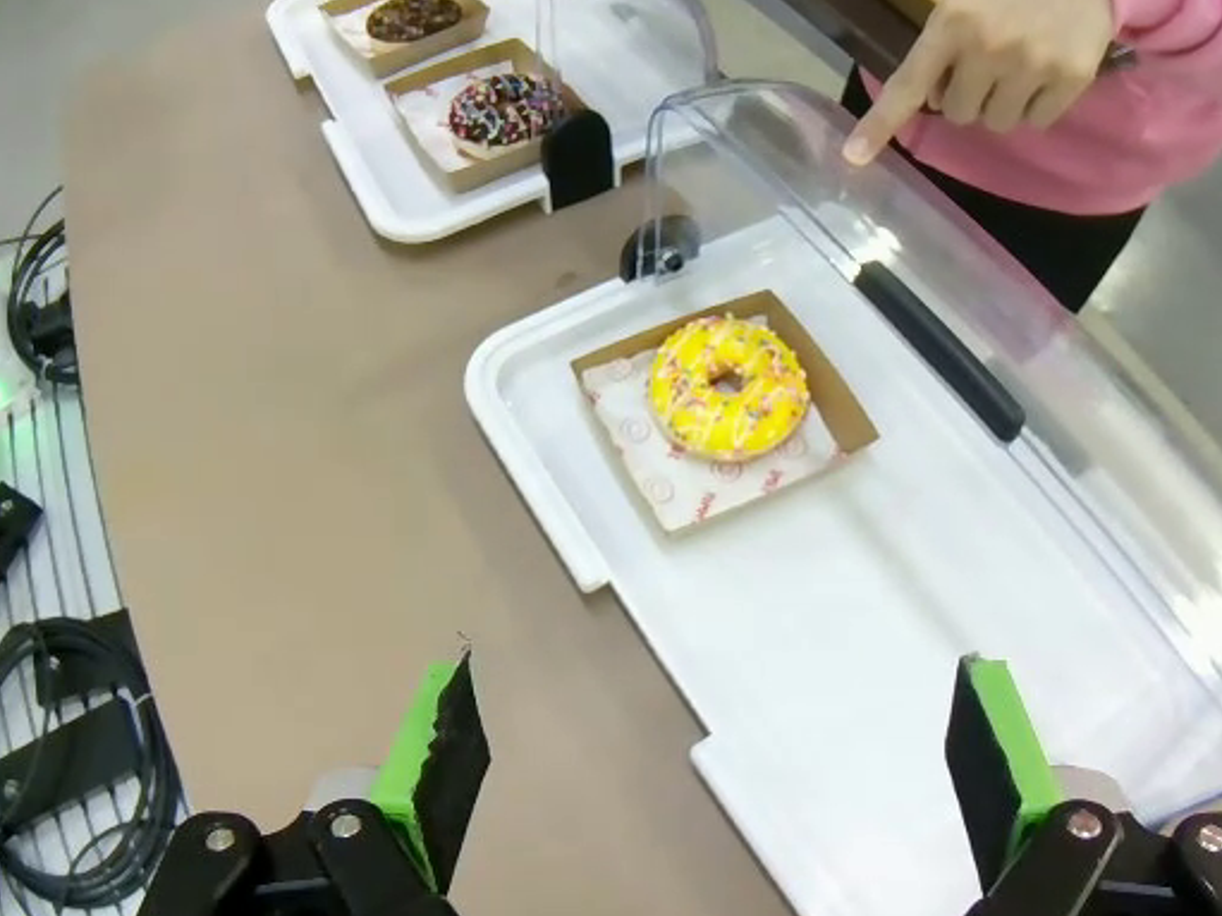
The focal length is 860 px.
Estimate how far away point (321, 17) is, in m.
0.747
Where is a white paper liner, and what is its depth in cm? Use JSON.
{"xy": [682, 486], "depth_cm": 50.4}
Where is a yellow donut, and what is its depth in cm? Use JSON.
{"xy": [730, 398], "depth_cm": 50.2}
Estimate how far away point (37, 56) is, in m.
2.201
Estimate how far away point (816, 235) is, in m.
0.367
